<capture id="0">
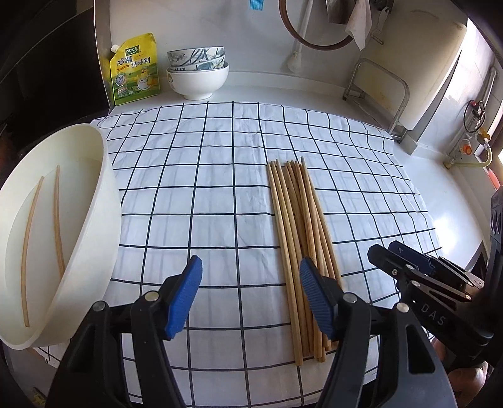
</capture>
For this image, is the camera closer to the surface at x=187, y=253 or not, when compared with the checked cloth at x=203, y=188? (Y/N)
Y

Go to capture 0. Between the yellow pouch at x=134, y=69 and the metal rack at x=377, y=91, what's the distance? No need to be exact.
roughly 608 millimetres

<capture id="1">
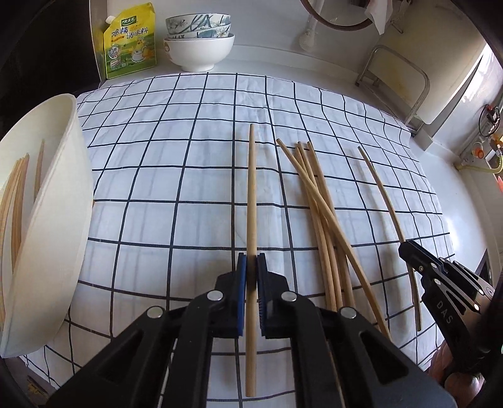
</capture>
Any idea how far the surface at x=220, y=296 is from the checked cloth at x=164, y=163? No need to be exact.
Just about 142 millimetres.

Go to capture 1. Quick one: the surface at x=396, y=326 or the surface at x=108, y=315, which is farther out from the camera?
The surface at x=396, y=326 is the more distant one.

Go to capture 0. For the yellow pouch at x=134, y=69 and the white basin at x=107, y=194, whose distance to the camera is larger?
I think the yellow pouch.

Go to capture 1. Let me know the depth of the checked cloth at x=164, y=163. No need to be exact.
The checked cloth at x=164, y=163 sits about 168 millimetres away.

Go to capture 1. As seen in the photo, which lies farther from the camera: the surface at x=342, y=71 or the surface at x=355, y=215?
The surface at x=342, y=71 is the farther one.

